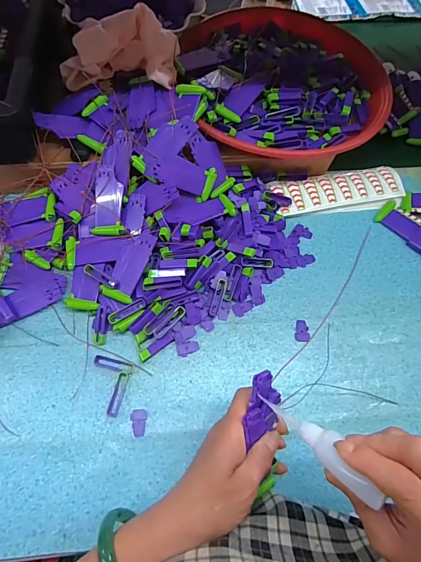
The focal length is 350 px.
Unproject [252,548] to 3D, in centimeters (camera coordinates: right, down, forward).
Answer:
(3.2, 20.3, 28.1)

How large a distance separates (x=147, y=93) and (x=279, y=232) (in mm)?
256

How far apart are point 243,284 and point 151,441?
0.684ft

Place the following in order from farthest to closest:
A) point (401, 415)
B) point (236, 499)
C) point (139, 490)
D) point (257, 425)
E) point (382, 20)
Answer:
point (382, 20) > point (401, 415) > point (139, 490) > point (257, 425) > point (236, 499)

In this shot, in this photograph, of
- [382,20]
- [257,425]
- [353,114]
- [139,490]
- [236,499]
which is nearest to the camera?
[236,499]

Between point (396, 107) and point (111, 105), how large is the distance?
1.590ft

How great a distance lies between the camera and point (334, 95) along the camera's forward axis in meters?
0.496

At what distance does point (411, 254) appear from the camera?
19.50 inches

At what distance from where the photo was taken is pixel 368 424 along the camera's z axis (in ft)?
1.338

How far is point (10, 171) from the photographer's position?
438mm

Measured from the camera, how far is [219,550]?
26.6cm

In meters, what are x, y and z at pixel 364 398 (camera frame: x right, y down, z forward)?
(0.177, 0.134, 0.420)

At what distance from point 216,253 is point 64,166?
0.227m

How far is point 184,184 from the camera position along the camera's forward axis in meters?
0.437

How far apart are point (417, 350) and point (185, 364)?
0.285 m

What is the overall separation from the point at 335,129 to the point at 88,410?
1.573ft

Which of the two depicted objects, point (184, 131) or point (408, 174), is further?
point (408, 174)

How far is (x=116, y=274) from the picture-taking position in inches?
16.62

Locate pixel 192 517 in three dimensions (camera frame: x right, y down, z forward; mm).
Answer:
(-15, 183, 283)

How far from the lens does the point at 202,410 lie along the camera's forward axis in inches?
15.80

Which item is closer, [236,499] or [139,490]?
[236,499]

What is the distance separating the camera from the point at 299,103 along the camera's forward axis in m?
0.469
